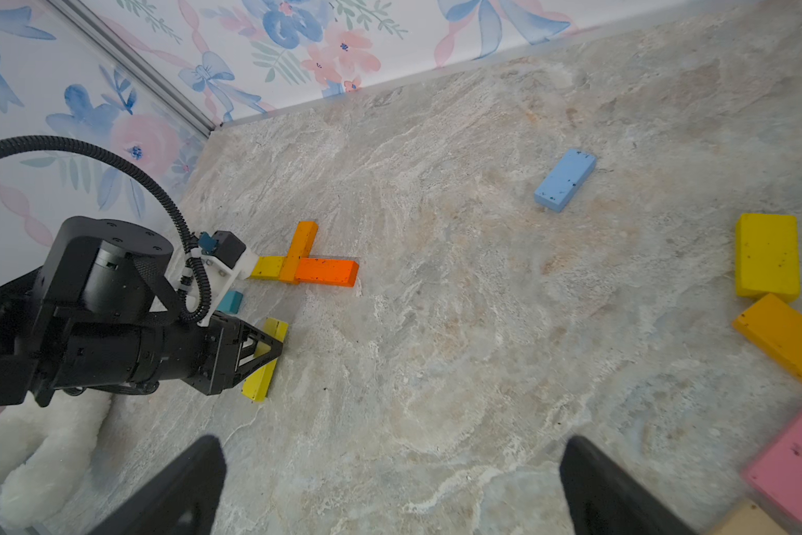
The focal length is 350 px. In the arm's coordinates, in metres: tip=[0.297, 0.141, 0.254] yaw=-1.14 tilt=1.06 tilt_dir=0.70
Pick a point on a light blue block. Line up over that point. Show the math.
Light blue block: pixel (565, 179)
Going straight down, the gripper lands at: (524, 473)
Gap right in the image ~ 0.085 m
Gap up in the image ~ 0.246 m
Image right, in the arm's axes = (cos(yaw), sin(yaw)) = (cos(-1.14), sin(-1.14)) = (0.418, -0.909)
Image up, in the arm's axes = (-sin(yaw), cos(yaw)) = (0.909, 0.418)
Move = gap right * image right + gap up * image up = 0.085 * (0.418, -0.909) + 0.246 * (0.909, 0.418) = (0.259, 0.026) m
Goal = tip + move = (0.297, 0.141) + (0.259, 0.026) = (0.556, 0.167) m
Length of the move = sqrt(0.259**2 + 0.026**2) = 0.260 m
Lined up before the move (within 0.02 m)? 0.260 >= 0.02, so no
